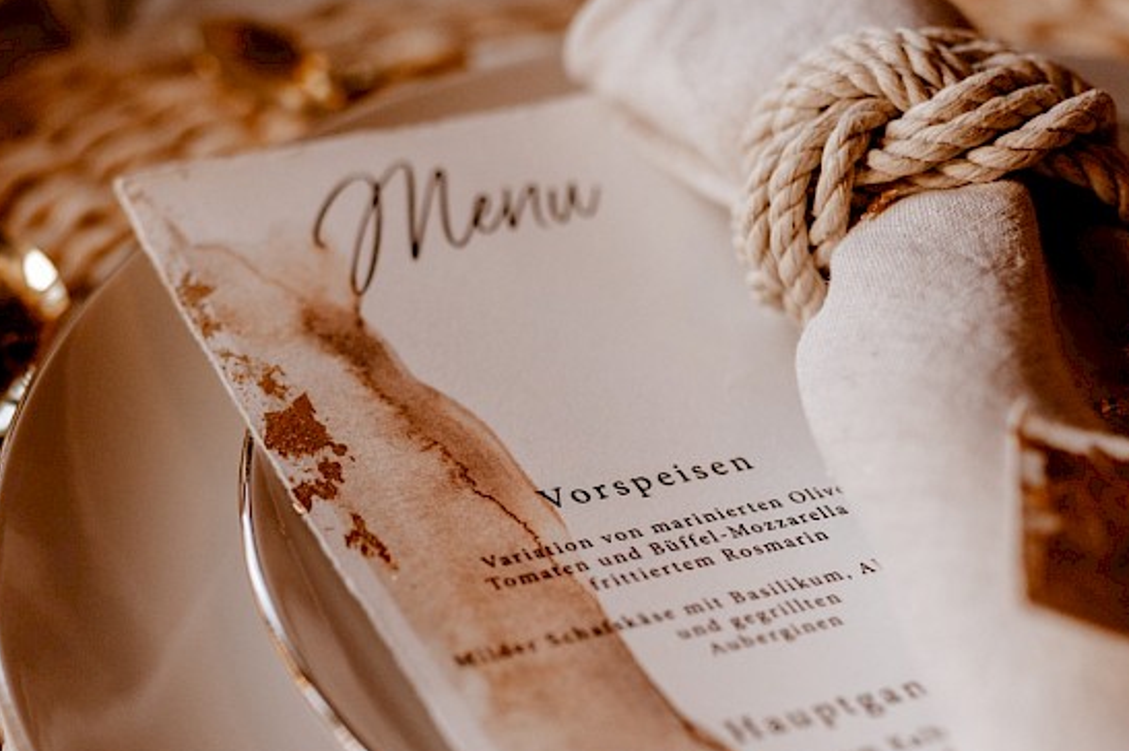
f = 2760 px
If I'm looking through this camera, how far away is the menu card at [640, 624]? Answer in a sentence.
In camera coordinates, the menu card at [640, 624] has a depth of 13.7 in.
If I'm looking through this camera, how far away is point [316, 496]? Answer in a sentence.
In camera coordinates, point [316, 496] has a depth of 14.2 in.
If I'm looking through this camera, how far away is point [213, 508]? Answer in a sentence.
In camera coordinates, point [213, 508] has a depth of 15.1 in.
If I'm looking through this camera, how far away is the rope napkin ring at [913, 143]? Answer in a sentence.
In camera coordinates, the rope napkin ring at [913, 143] has a depth of 14.8 in.
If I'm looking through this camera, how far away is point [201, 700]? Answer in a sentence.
In camera coordinates, point [201, 700] has a depth of 14.0 in.
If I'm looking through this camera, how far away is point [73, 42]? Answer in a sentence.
In camera coordinates, point [73, 42] has a depth of 21.4 in.
